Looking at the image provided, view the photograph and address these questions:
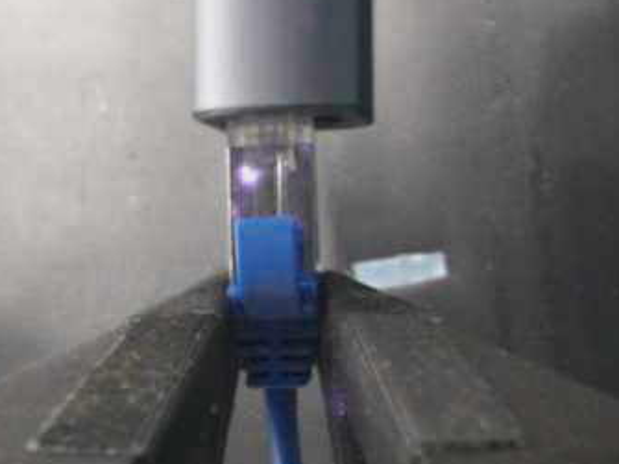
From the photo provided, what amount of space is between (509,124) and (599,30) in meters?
0.027

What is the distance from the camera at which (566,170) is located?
0.242 metres

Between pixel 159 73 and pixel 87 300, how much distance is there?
0.053 m

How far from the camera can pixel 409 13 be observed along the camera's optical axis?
258mm

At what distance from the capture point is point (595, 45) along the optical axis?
24.8 cm

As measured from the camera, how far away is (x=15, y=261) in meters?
0.258

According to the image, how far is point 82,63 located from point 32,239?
4.1cm

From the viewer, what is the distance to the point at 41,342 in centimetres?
25.1

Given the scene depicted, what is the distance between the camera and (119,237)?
0.255 metres

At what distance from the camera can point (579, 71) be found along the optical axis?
0.247 m

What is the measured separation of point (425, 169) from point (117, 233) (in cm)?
6.7

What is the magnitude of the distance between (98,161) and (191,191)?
0.023 m

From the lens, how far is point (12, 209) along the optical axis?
26.2 centimetres

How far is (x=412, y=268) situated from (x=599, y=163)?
4.2cm

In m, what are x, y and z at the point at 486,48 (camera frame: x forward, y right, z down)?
(0.252, 0.037, -0.038)

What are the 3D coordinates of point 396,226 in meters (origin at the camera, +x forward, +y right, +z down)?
(0.243, 0.017, -0.001)

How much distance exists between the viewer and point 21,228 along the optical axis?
0.260 meters

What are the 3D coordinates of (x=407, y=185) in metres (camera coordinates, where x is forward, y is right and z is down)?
(0.246, 0.020, -0.009)
